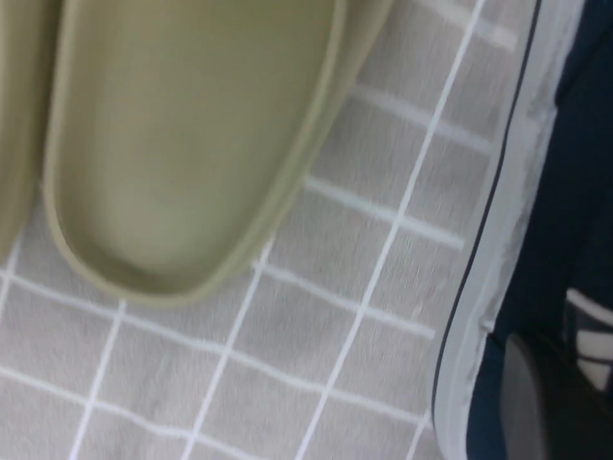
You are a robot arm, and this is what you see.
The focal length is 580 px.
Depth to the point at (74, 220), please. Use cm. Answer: 21.6
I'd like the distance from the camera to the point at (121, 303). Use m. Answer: 0.248
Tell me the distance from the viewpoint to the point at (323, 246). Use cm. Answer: 24.8
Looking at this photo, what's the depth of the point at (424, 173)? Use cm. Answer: 24.4
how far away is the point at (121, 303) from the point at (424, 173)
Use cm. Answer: 14.0
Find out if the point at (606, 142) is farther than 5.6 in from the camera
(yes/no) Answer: no
